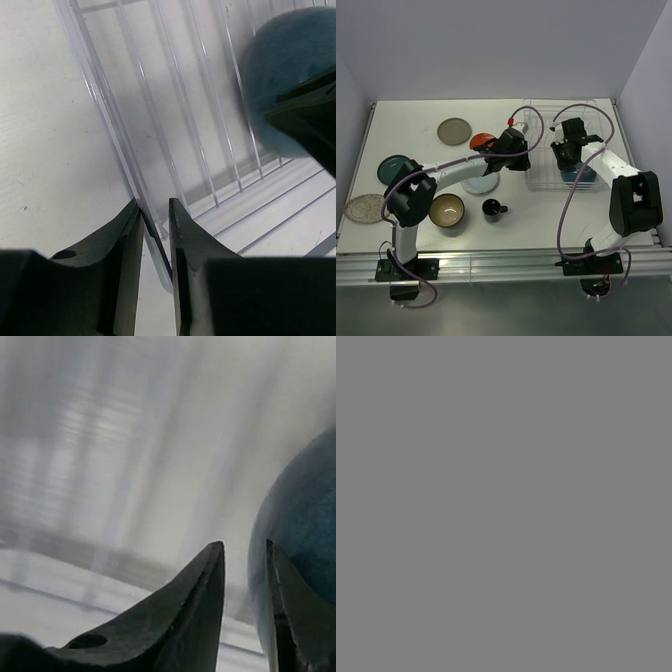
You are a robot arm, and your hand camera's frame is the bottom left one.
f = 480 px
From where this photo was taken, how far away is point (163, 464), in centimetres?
20.8 centimetres
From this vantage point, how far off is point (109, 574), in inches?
9.3 inches
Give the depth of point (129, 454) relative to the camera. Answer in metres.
0.209 metres
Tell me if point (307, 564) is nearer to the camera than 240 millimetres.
yes
